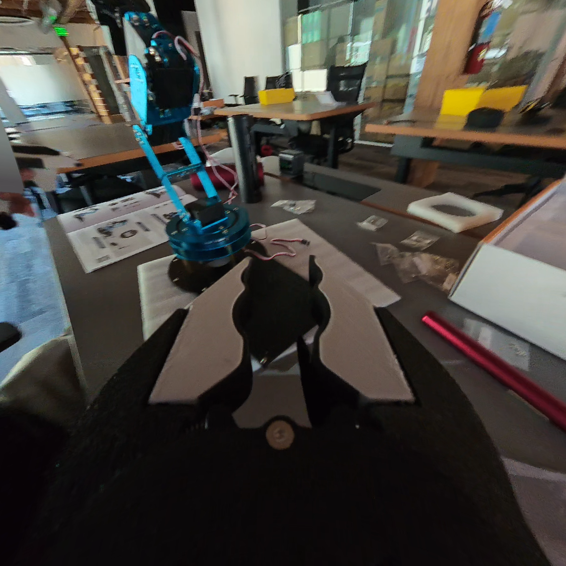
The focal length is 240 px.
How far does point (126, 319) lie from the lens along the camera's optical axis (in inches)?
12.52

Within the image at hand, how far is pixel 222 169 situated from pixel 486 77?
4.095 meters

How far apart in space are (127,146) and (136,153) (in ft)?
0.341

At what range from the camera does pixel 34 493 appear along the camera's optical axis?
238 mm

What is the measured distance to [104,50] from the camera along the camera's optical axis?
15.771 ft

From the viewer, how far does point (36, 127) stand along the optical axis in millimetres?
3296

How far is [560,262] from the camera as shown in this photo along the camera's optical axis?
0.277m

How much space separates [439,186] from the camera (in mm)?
2444

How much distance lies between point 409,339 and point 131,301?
37.3cm

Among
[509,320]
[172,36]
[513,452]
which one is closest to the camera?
[513,452]

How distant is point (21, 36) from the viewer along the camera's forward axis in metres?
4.375

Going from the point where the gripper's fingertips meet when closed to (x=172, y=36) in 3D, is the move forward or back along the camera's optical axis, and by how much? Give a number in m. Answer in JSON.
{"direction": "forward", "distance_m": 0.078}

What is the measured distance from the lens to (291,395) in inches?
9.06

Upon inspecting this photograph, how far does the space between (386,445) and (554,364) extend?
1.045ft

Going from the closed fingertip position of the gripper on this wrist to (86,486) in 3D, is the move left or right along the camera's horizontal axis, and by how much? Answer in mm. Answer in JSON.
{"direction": "left", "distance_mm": 38}

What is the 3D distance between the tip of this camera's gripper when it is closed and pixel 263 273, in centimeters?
20.8

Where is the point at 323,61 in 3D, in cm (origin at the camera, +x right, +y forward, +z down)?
(68.3, 403.2, -376.7)

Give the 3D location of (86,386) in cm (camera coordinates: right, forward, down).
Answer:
(-20.8, 25.1, 10.9)

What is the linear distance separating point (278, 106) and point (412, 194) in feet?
6.223

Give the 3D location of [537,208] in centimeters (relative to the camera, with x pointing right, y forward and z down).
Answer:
(36.3, 33.9, -10.6)

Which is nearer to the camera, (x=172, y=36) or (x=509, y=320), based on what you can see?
(x=172, y=36)

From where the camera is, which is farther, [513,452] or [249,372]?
[513,452]

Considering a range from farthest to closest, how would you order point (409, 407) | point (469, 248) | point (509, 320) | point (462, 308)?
point (469, 248)
point (462, 308)
point (509, 320)
point (409, 407)

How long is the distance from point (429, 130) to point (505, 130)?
25.7 cm

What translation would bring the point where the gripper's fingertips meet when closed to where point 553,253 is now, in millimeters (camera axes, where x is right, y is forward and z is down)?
(322, 130, -20)

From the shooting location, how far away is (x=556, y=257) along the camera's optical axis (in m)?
0.280
